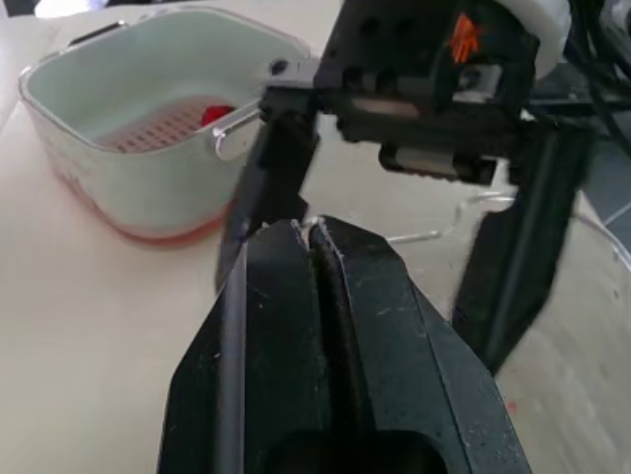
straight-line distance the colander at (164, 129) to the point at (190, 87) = 4.3 cm
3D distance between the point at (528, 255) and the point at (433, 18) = 5.9 cm
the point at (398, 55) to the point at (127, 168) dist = 18.8 cm
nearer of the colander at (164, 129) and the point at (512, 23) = the point at (512, 23)
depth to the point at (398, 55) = 15.5 cm
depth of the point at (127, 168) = 30.5 cm
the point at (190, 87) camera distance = 44.8 cm
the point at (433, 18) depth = 15.1 cm
